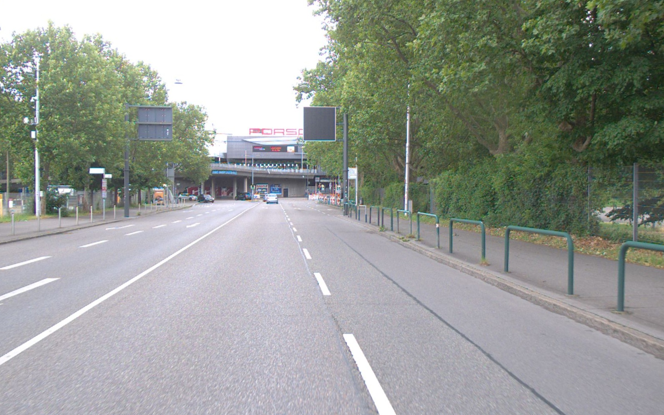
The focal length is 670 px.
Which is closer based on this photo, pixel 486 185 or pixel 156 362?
pixel 156 362

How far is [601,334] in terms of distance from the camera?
7824 millimetres

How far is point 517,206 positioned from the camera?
25245 millimetres

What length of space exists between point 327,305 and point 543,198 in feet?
50.1

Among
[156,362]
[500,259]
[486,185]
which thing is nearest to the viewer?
[156,362]

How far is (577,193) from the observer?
20.2 meters

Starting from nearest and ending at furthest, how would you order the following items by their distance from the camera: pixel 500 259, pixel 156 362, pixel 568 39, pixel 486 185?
pixel 156 362 → pixel 500 259 → pixel 568 39 → pixel 486 185

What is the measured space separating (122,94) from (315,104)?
16.0 meters

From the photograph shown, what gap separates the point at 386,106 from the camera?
4511 centimetres

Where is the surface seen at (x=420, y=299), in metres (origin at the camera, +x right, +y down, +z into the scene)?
(1.34, 1.33, 10.28)

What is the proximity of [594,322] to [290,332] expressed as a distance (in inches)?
150

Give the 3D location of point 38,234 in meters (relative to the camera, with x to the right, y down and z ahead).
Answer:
(-12.14, 1.05, 27.85)

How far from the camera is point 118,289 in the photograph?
440 inches

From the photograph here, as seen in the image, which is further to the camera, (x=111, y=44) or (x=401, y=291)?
(x=111, y=44)

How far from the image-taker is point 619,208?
21.4 meters

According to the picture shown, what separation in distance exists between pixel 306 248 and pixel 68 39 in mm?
28650

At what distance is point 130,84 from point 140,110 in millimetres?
4519

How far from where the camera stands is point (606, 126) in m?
16.2

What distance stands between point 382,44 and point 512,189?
33.4 feet

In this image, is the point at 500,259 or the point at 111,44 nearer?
the point at 500,259

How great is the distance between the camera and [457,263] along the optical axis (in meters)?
15.3

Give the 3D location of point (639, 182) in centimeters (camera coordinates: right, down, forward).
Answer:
(791, -62, 1740)

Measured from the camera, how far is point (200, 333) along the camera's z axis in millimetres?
7573
